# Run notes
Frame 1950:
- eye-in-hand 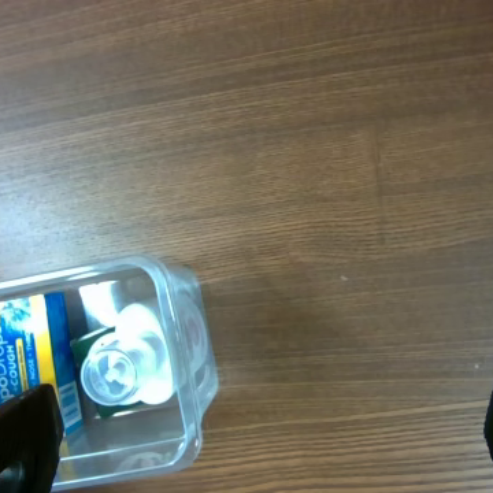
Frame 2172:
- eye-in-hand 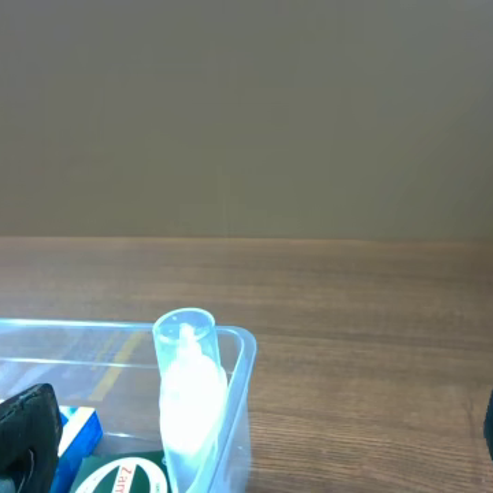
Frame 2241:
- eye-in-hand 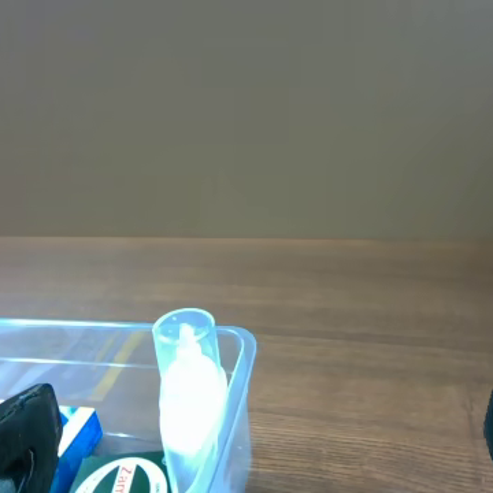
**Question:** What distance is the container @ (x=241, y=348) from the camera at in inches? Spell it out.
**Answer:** Ten inches

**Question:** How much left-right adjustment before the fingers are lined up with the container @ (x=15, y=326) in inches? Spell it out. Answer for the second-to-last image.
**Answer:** Left: seven inches

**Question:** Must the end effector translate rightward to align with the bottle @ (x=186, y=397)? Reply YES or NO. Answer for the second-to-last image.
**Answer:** NO

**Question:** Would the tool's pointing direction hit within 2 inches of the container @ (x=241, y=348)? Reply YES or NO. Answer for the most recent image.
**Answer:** NO

